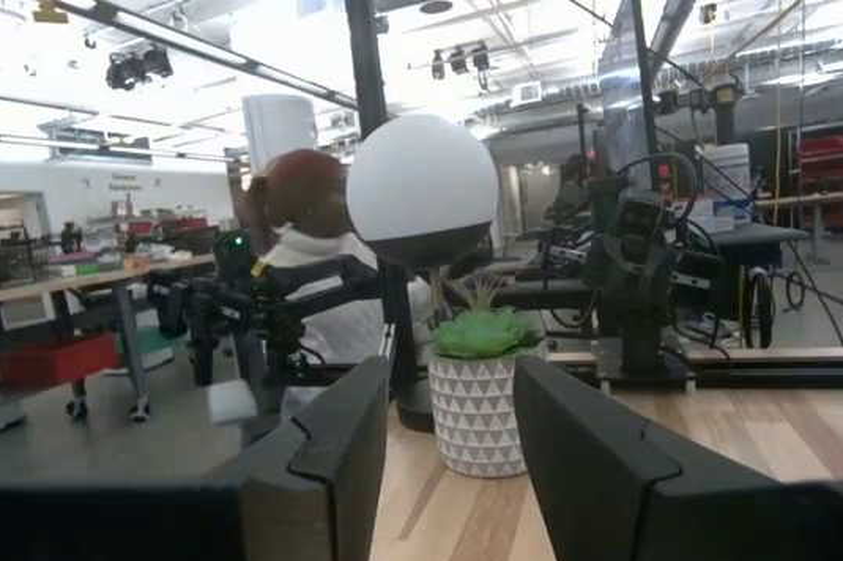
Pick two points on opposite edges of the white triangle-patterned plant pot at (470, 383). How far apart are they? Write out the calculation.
Physical size ≈ 12.3 cm
Edges: (471, 360), (482, 477)
Size in the image = sqrt((482 - 471)^2 + (477 - 360)^2) = 118 px
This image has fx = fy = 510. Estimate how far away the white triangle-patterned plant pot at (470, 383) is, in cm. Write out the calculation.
Distance from the camera = focal length * physical size / size in the image = 510 * 12.3 / 118 = 53.2 cm
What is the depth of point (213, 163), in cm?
526.3
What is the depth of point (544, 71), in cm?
475.5
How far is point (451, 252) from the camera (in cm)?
63.4
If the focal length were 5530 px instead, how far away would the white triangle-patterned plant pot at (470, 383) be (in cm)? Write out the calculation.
Distance from the camera = focal length * physical size / size in the image = 5530 * 12.3 / 118 = 576.4 cm
